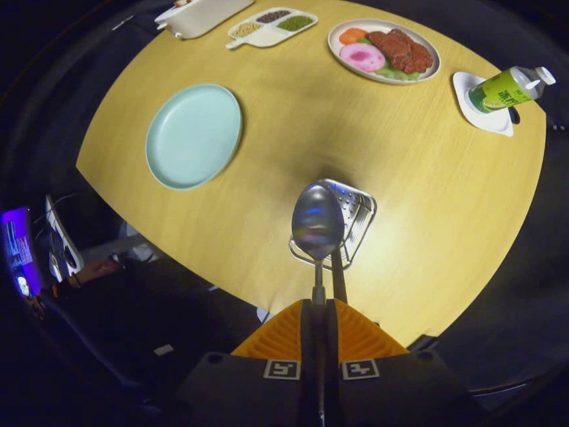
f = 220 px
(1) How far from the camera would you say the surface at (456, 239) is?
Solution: About 0.265 m.
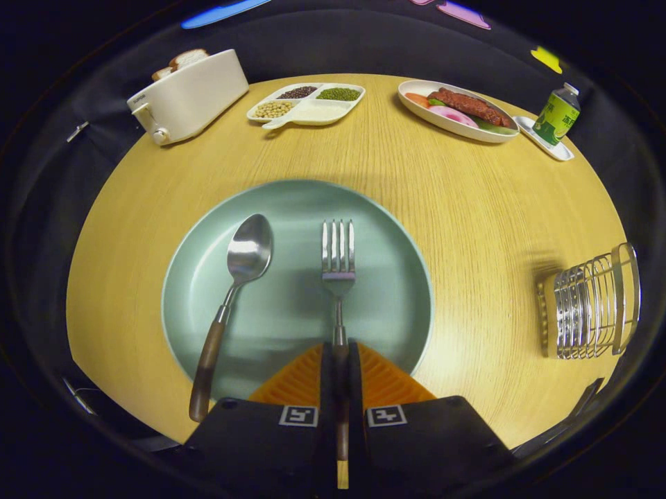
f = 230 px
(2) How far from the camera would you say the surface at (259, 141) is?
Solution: About 0.253 m.
